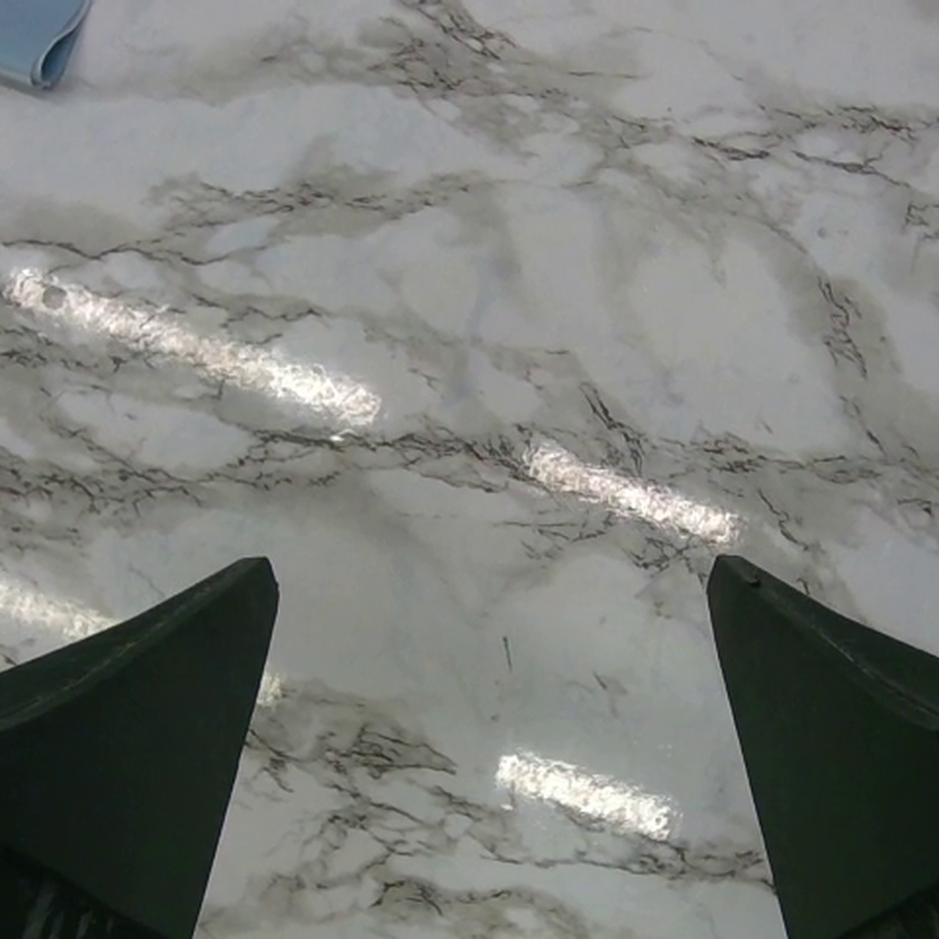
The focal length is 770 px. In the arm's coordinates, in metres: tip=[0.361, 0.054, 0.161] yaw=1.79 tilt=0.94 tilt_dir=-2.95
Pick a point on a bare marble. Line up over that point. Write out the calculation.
Bare marble: at (482, 312)
Spot straight below the gripper: (490, 551)
Error right in the image ≈ -0.002 m
Error up in the image ≈ 0.093 m
Image right, in the arm's axes = (cos(yaw), sin(yaw)) = (cos(1.79), sin(1.79)) = (-0.217, 0.976)
Image up, in the arm's axes = (-sin(yaw), cos(yaw)) = (-0.976, -0.217)
Move = error right × image right + error up × image up = -0.002 × (-0.217, 0.976) + 0.093 × (-0.976, -0.217) = (-0.090, -0.022) m
Target = tip + move = (0.361, 0.054) + (-0.090, -0.022) = (0.271, 0.032) m
Length of the move = √((-0.090)² + (-0.022)²) = 0.093 m
Lined up already (within 0.02 m)? 0.093 ≥ 0.02, so no
